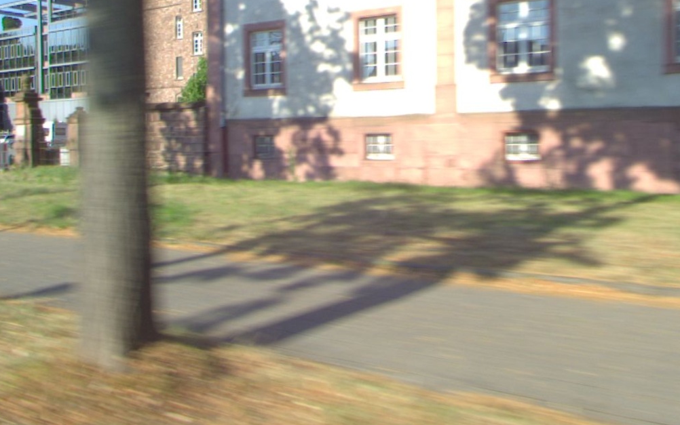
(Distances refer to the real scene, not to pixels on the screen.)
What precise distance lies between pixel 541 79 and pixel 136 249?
12423mm

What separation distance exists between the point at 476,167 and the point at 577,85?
114 inches

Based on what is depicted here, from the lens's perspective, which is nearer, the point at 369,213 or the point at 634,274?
the point at 634,274

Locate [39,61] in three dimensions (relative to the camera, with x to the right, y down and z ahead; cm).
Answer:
(-3522, -1706, 7811)

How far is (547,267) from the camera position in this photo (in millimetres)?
6259

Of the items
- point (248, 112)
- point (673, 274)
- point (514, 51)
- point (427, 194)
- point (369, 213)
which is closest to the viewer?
point (673, 274)

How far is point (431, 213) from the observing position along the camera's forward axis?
386 inches

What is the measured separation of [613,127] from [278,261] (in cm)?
928

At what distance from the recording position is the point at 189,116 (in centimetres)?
2033

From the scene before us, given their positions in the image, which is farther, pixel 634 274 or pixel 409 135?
pixel 409 135

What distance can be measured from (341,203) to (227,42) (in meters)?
10.3

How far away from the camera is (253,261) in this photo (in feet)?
24.5

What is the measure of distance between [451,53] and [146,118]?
41.9ft

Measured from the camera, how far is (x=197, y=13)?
61.7 metres

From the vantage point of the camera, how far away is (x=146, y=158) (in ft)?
12.3

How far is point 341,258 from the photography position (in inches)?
280

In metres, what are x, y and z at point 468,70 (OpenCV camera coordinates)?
(3.03, -3.22, 15.38)

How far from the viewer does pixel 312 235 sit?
8.24 metres

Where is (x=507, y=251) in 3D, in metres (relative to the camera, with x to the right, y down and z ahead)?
(1.79, 0.39, 7.12)

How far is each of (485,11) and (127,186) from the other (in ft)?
42.3

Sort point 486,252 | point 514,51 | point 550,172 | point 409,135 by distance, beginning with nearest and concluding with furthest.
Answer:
point 486,252
point 550,172
point 409,135
point 514,51

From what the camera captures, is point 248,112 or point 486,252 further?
point 248,112

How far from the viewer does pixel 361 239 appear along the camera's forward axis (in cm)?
795
